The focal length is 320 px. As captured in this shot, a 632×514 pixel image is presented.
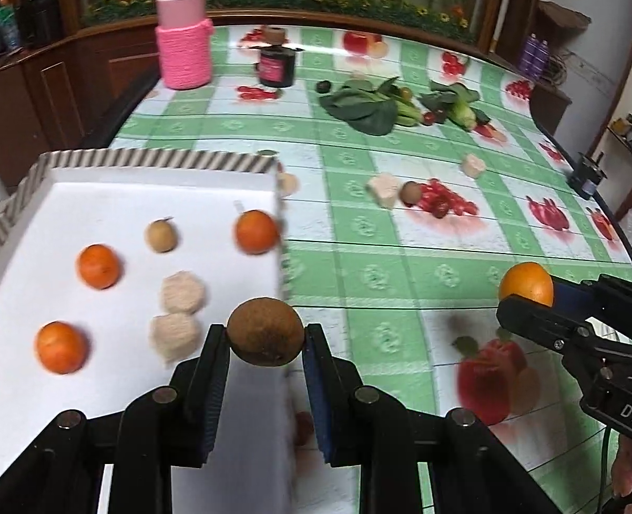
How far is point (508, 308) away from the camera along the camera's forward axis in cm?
14.3

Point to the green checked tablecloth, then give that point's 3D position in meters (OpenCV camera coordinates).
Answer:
(386, 274), at (0.056, 0.014, 0.252)

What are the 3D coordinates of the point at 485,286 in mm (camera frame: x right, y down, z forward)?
(153, 26, 262)

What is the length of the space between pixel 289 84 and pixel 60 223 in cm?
38.0

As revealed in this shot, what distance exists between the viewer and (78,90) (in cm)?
97.9

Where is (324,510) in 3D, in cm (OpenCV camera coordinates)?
(1.1, 14.1, 14.1)

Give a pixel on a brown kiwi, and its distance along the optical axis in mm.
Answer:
(265,332), 108 mm

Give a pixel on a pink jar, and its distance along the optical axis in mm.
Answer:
(183,45), 350 mm

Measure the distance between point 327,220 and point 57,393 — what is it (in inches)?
9.65

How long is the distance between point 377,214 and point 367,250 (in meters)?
0.045

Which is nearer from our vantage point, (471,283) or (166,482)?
(166,482)

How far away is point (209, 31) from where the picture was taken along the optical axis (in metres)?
0.360

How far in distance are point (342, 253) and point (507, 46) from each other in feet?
5.816

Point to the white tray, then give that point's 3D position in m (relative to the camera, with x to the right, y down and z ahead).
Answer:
[18, 395], at (-0.182, 0.092, 0.125)

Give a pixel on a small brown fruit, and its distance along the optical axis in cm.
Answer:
(161, 236), 20.8 cm

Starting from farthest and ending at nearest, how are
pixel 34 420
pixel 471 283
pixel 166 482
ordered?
pixel 471 283 → pixel 34 420 → pixel 166 482

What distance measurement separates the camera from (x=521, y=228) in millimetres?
326

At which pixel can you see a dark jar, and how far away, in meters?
(276, 66), 0.413 meters

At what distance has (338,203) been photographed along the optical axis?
0.962 ft

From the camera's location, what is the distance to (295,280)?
23.5 centimetres

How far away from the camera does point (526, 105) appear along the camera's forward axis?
1.945ft

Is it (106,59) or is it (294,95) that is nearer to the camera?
(294,95)

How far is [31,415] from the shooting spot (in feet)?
0.401
